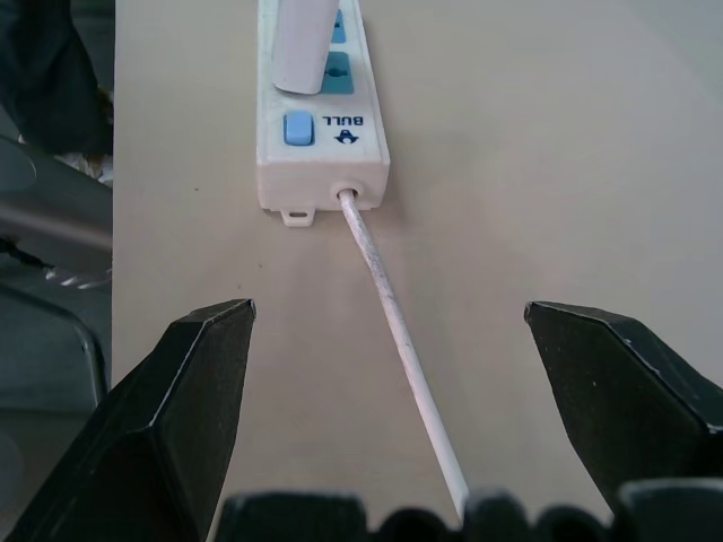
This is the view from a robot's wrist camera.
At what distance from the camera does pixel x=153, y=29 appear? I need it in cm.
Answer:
~28.1 cm.
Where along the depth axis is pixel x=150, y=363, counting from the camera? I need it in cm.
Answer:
~6.6 cm.
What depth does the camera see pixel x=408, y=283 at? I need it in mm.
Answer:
~212 mm.
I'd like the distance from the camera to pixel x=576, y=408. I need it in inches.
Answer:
~3.3 in.
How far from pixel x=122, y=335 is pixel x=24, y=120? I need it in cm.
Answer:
~95.0 cm.
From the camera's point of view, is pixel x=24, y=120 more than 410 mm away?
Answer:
Yes.
